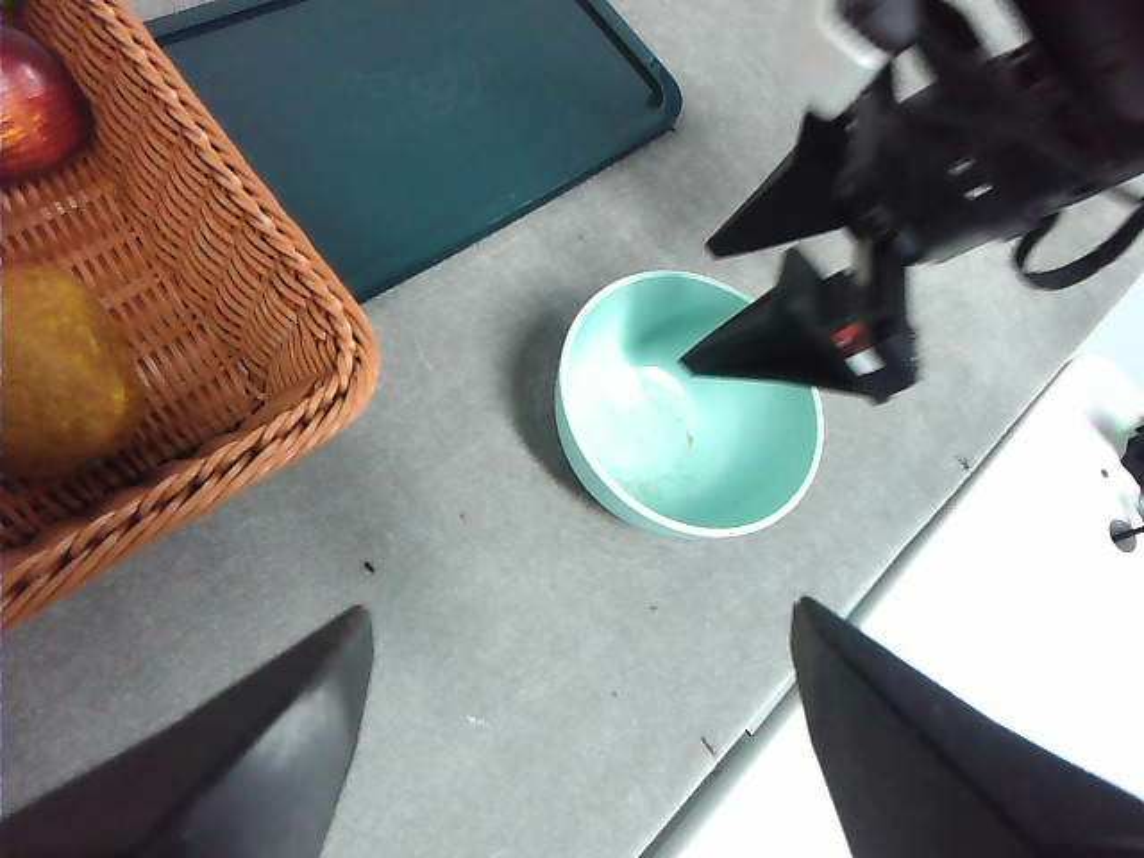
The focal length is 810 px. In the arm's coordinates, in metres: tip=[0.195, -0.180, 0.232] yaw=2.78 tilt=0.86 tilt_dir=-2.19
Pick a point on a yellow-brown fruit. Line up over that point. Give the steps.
Yellow-brown fruit: pixel (54, 383)
Going straight down, the gripper lands at: (431, 754)
Offset right in the picture ~ -0.135 m
Offset up in the picture ~ 0.104 m
Picture right, in the arm's axes = (cos(yaw), sin(yaw)) = (cos(2.78), sin(2.78)) = (-0.935, 0.354)
Picture up, in the arm's axes = (-sin(yaw), cos(yaw)) = (-0.354, -0.935)
Move = offset right * picture right + offset up * picture up = -0.135 * (-0.935, 0.354) + 0.104 * (-0.354, -0.935) = (0.089, -0.145) m
Goal = tip + move = (0.195, -0.180) + (0.089, -0.145) = (0.284, -0.325) m
Distance to move = sqrt(0.089**2 + (-0.145)**2) = 0.170 m
Lined up before moving (within 0.02 m)? 0.170 >= 0.02, so no
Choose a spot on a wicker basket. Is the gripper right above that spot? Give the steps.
Wicker basket: pixel (199, 322)
Going straight down, the gripper lands at: (431, 754)
Offset right in the picture ~ -0.107 m
Offset up in the picture ~ 0.157 m
Picture right, in the arm's axes = (cos(yaw), sin(yaw)) = (cos(2.78), sin(2.78)) = (-0.935, 0.354)
Picture up, in the arm's axes = (-sin(yaw), cos(yaw)) = (-0.354, -0.935)
Move = offset right * picture right + offset up * picture up = -0.107 * (-0.935, 0.354) + 0.157 * (-0.354, -0.935) = (0.044, -0.185) m
Goal = tip + move = (0.195, -0.180) + (0.044, -0.185) = (0.239, -0.365) m
Distance to move = sqrt(0.044**2 + (-0.185)**2) = 0.190 m
Lined up (within 0.02 m)? 0.190 >= 0.02, so no
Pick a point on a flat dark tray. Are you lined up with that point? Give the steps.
Flat dark tray: pixel (413, 126)
Going straight down, the gripper lands at: (431, 754)
Offset right in the picture ~ -0.034 m
Offset up in the picture ~ 0.287 m
Picture right, in the arm's axes = (cos(yaw), sin(yaw)) = (cos(2.78), sin(2.78)) = (-0.935, 0.354)
Picture up, in the arm's axes = (-sin(yaw), cos(yaw)) = (-0.354, -0.935)
Move = offset right * picture right + offset up * picture up = -0.034 * (-0.935, 0.354) + 0.287 * (-0.354, -0.935) = (-0.070, -0.280) m
Goal = tip + move = (0.195, -0.180) + (-0.070, -0.280) = (0.125, -0.460) m
Distance to move = sqrt((-0.070)**2 + (-0.280)**2) = 0.289 m
Lined up (within 0.02 m)? 0.289 >= 0.02, so no
